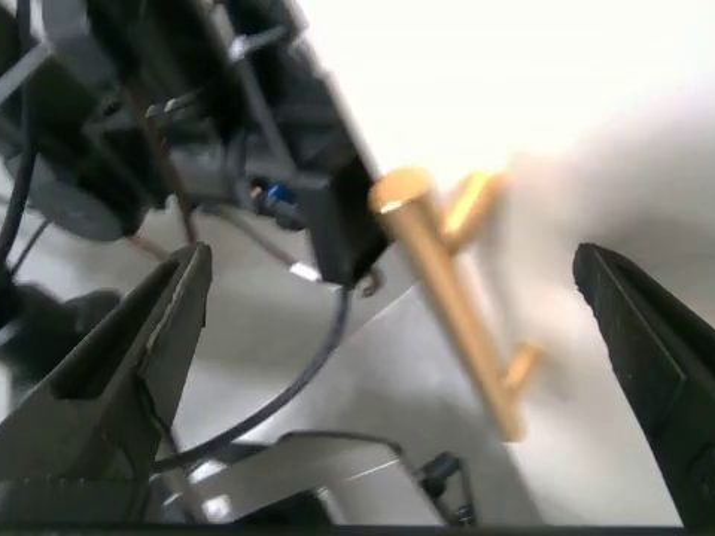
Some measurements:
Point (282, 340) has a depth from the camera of 85.9 centimeters.
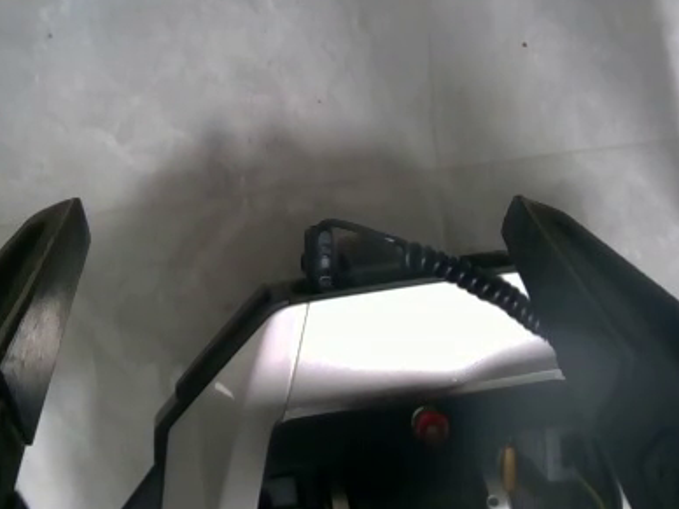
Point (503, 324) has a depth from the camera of 49.2 centimeters.
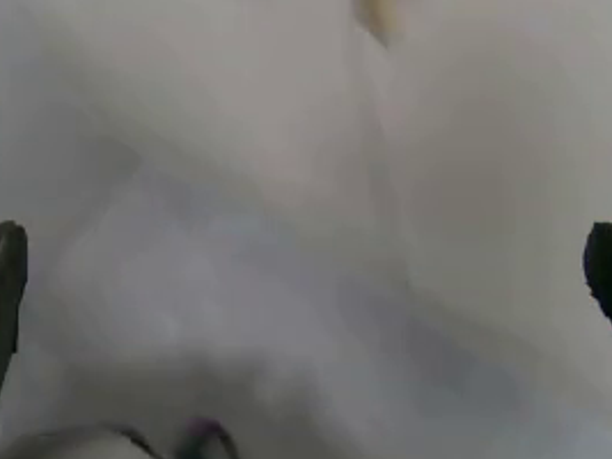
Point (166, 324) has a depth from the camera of 91.9 centimeters.
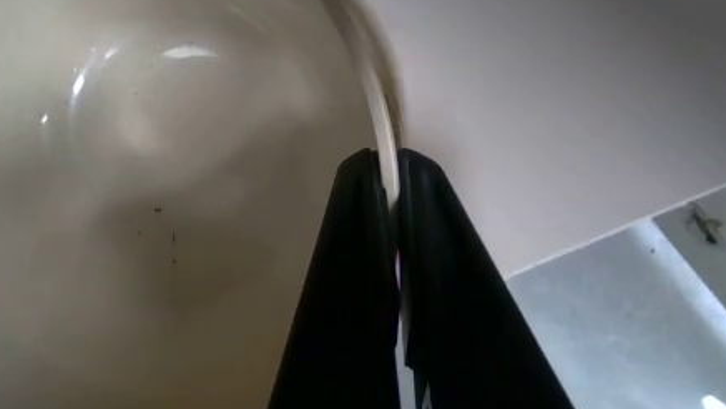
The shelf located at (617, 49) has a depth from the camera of 19.6 centimeters.
